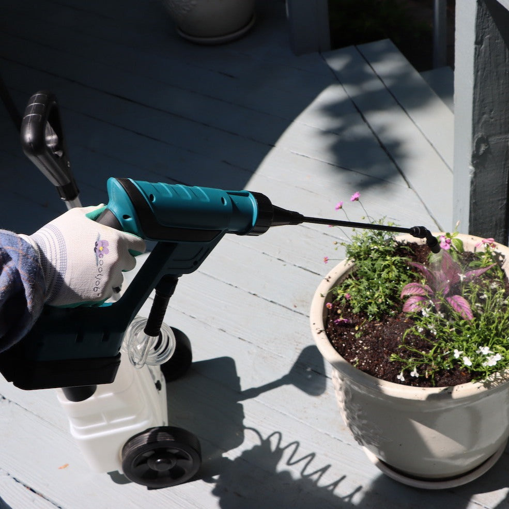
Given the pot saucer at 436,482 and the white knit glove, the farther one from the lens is the pot saucer.
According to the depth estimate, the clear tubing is 1.7 metres from the camera.
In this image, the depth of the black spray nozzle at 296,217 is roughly 1.6 metres.
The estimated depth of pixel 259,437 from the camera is 2.0 metres.
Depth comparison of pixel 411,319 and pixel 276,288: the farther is pixel 276,288.
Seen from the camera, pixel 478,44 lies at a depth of 1.7 metres.
